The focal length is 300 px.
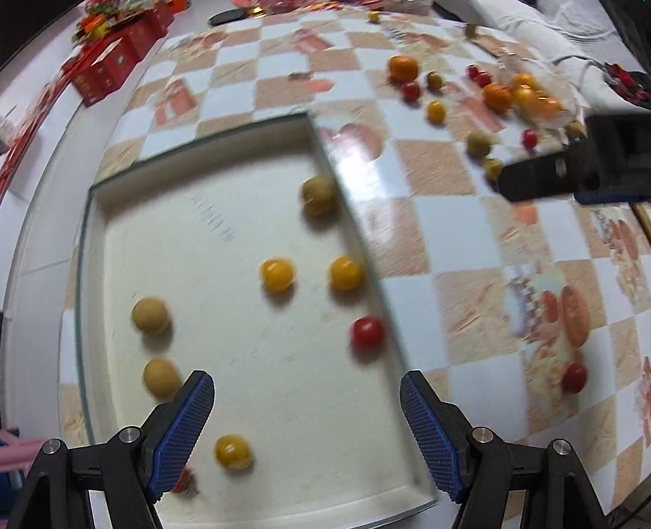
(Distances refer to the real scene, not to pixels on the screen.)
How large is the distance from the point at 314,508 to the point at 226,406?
3.49 inches

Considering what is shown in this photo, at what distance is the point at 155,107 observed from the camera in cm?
29.0

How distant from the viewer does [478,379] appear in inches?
6.83

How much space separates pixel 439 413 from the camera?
81 millimetres

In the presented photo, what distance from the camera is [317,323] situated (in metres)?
0.187

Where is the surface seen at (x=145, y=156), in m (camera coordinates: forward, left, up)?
(0.257, 0.185, 0.119)

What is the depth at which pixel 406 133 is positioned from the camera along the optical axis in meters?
0.257

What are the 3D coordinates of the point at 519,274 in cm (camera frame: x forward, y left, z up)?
(20.2, -15.6, -0.4)

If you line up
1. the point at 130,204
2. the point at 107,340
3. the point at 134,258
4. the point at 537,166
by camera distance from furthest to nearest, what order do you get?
the point at 130,204 > the point at 134,258 > the point at 107,340 > the point at 537,166

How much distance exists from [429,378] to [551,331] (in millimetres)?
116

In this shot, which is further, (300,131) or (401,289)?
(300,131)

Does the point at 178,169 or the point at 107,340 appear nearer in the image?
the point at 107,340

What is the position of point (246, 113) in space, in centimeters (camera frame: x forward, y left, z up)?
(27.5, 8.0, 16.0)

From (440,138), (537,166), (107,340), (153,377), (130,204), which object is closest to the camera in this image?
(537,166)

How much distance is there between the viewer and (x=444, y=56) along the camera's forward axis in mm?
328

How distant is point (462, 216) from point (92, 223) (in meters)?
0.312

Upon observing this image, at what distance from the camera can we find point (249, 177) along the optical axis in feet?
0.763

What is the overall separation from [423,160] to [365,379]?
188mm

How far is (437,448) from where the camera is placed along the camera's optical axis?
2.86 inches

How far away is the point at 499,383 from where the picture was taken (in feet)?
0.561

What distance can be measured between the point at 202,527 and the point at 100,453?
149 millimetres

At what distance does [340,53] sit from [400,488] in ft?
1.506

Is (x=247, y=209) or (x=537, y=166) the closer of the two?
(x=537, y=166)
